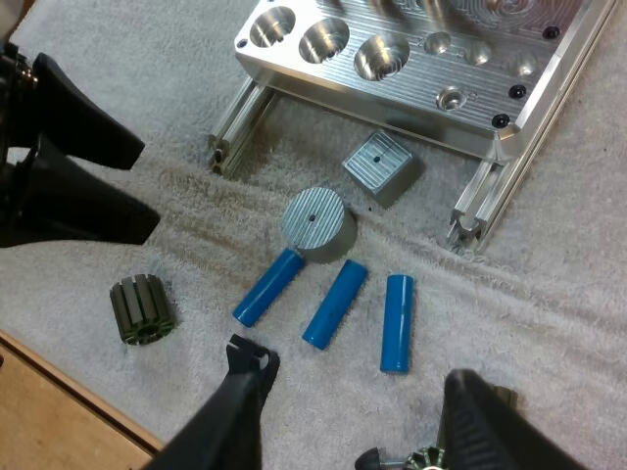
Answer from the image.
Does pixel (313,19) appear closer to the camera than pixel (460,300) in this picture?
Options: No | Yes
No
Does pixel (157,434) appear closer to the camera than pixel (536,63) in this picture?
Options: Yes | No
No
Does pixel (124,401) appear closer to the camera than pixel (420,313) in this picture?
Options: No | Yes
No
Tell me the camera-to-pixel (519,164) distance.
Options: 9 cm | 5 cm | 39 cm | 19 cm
39 cm
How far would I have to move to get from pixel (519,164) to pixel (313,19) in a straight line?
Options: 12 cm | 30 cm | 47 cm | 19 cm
19 cm
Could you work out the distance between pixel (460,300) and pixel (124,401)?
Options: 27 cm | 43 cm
27 cm
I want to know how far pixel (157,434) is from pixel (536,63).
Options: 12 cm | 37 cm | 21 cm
37 cm
